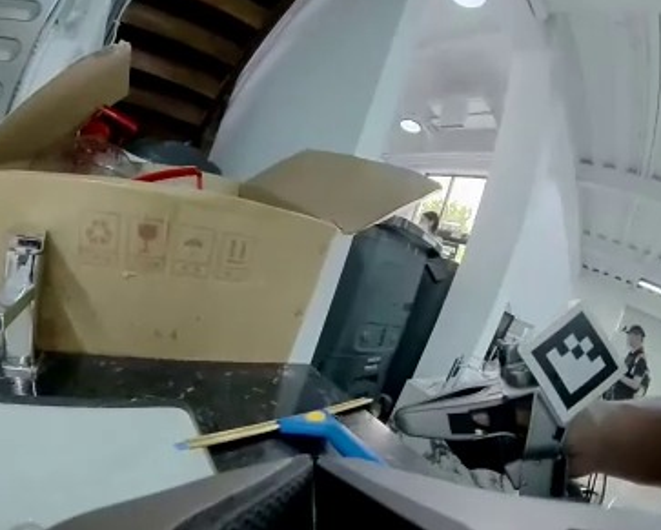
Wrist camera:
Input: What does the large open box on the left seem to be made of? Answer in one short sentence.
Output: It seems to be made of brown cardboard.
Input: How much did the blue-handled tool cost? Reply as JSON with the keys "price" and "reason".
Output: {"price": null, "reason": "The photo does not show what the tool cost."}
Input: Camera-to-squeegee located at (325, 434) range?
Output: ~0.29 m
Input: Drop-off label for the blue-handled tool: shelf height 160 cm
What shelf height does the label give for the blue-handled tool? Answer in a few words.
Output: 160 cm
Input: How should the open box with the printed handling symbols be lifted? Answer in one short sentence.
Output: Support it from underneath with both hands and keep it upright, rather than pulling on its flaps.
